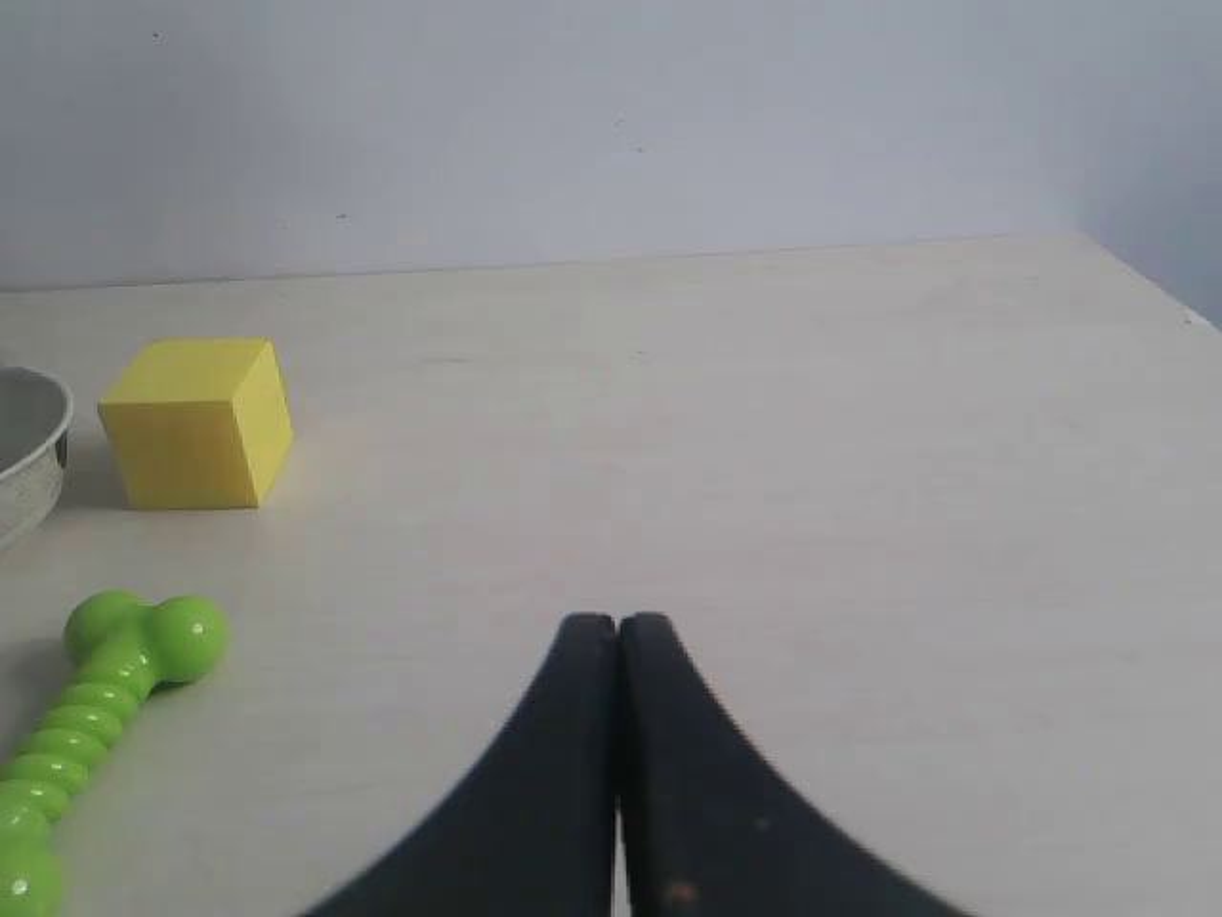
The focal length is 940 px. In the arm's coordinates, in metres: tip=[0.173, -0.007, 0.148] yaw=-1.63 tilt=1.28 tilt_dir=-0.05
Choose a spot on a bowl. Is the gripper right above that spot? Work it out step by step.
Bowl: at (35, 402)
Where the gripper would land: below the image
Gap right in the image ≈ -0.264 m
Gap up in the image ≈ 0.280 m
Image right, in the arm's axes = (cos(yaw), sin(yaw)) = (cos(-1.63), sin(-1.63)) = (-0.059, -0.998)
Image up, in the arm's axes = (-sin(yaw), cos(yaw)) = (0.998, -0.059)
Move = gap right × image right + gap up × image up = -0.264 × (-0.059, -0.998) + 0.280 × (0.998, -0.059) = (0.295, 0.247) m
New position = tip + move = (0.173, -0.007) + (0.295, 0.247) = (0.468, 0.240) m
Length of the move = √(0.295² + 0.247²) = 0.385 m
Lined up (within 0.02 m)? 0.385 ≥ 0.02, so no
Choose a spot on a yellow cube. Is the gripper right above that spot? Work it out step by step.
Yellow cube: at (197, 425)
Where the gripper would land: below the image
Gap right in the image ≈ -0.179 m
Gap up in the image ≈ 0.254 m
Image right, in the arm's axes = (cos(yaw), sin(yaw)) = (cos(-1.63), sin(-1.63)) = (-0.059, -0.998)
Image up, in the arm's axes = (-sin(yaw), cos(yaw)) = (0.998, -0.059)
Move = gap right × image right + gap up × image up = -0.179 × (-0.059, -0.998) + 0.254 × (0.998, -0.059) = (0.264, 0.164) m
New position = tip + move = (0.173, -0.007) + (0.264, 0.164) = (0.437, 0.157) m
Length of the move = √(0.264² + 0.164²) = 0.311 m
Lined up (within 0.02 m)? 0.311 ≥ 0.02, so no
